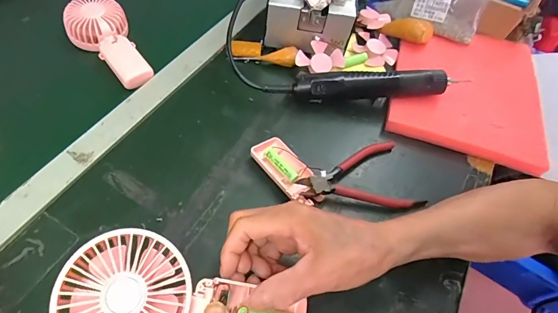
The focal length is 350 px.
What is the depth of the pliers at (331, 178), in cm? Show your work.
Edge pixels: (294, 182), (426, 201)
True size across the line of sight ≈ 15.2 cm
Size in the image = sqrt((426 - 294)^2 + (201 - 182)^2) = 133 px
Distance from the camera = focal length * true size / size in the image = 350 * 15.2 / 133 = 40.0 cm
